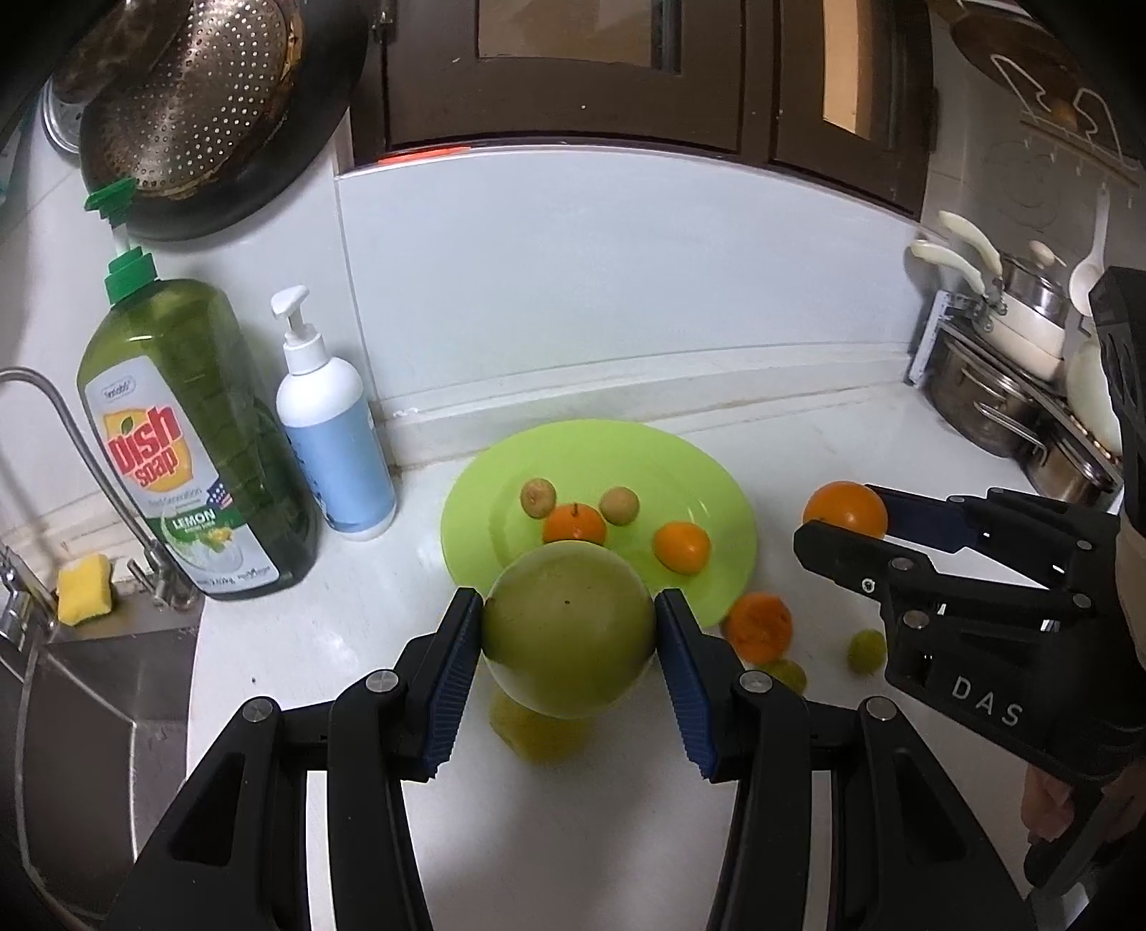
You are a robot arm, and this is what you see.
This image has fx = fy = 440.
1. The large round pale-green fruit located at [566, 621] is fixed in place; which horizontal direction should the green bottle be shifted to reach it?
right
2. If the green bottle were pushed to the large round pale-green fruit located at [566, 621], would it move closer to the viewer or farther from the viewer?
closer
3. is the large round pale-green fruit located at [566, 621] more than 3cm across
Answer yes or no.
yes
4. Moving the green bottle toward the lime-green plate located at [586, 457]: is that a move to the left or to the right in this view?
right
